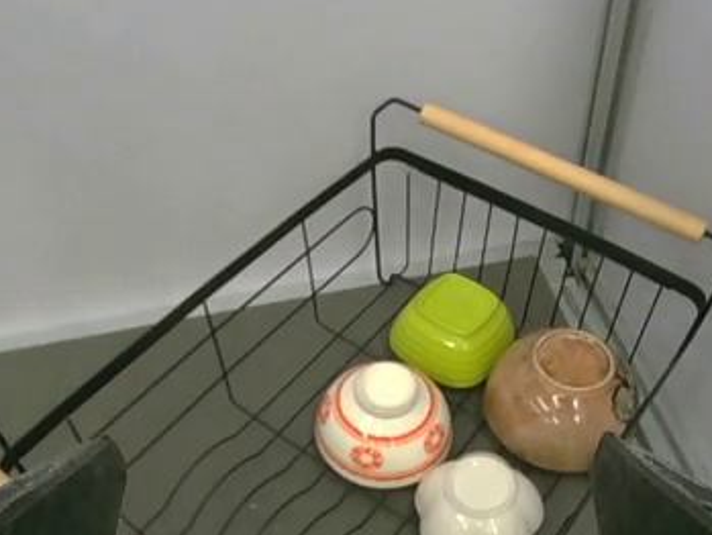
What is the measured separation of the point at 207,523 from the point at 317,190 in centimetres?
32.5

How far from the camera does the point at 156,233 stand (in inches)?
30.42

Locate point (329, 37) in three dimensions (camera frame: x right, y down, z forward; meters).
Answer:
(-0.022, -0.187, 0.679)

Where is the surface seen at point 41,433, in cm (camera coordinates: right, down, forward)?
(-20.3, 10.8, 51.2)

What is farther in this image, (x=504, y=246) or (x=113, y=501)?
(x=504, y=246)

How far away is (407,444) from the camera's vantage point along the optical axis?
2.011 ft

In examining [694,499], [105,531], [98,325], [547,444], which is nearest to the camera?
[694,499]

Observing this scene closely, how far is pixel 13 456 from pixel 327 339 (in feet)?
1.114

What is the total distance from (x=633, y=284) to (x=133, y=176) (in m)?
0.467

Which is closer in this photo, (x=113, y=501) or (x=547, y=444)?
(x=113, y=501)

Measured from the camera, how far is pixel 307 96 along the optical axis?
0.710m

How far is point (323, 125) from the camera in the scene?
2.398 feet

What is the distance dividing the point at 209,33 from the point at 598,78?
0.342 m

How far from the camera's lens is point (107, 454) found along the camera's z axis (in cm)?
14.2

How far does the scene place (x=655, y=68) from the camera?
0.669m

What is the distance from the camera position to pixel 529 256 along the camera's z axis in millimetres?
854

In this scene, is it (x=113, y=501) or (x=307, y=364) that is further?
(x=307, y=364)

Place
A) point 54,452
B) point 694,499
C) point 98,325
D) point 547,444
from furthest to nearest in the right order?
point 98,325, point 54,452, point 547,444, point 694,499

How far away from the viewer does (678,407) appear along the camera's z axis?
0.699 metres

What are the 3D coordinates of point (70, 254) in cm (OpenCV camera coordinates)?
(-27.1, -1.1, 77.0)

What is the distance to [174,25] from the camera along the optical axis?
647mm

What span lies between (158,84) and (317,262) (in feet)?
0.791

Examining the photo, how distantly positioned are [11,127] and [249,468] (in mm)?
344
